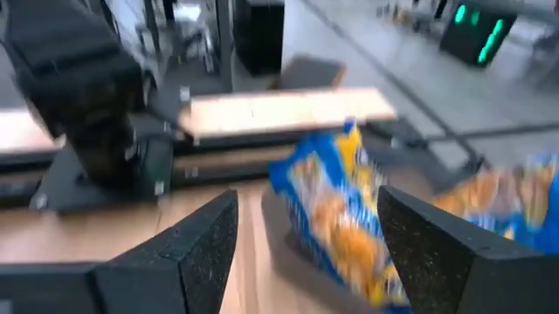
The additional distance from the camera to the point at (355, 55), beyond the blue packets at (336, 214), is 244.6cm.
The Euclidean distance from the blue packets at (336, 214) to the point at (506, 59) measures 362.2cm.
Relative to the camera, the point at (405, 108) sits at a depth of 202.4cm.
